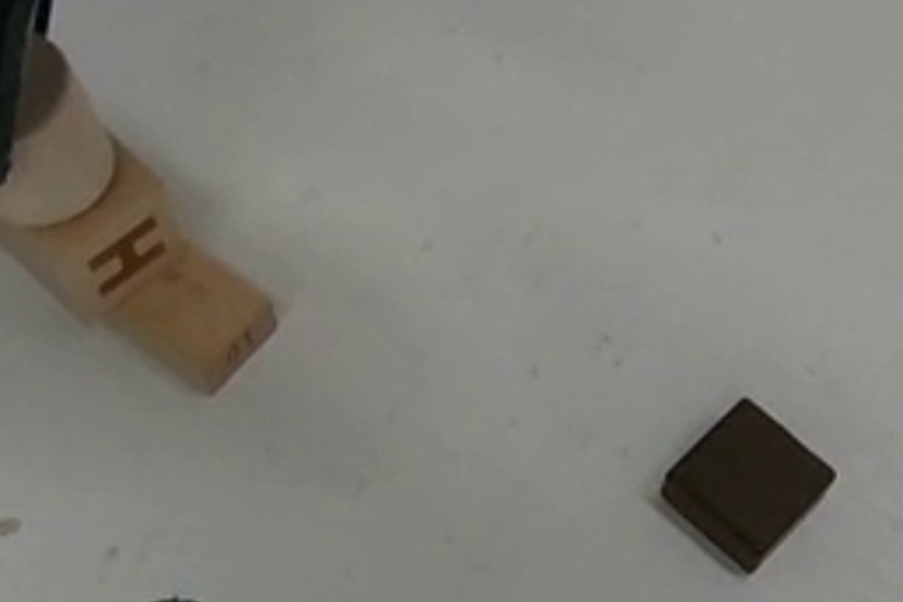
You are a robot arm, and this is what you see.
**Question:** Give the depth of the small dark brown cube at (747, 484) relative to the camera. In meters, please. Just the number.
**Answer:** 0.324

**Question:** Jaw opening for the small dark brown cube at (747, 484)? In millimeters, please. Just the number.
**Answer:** 32

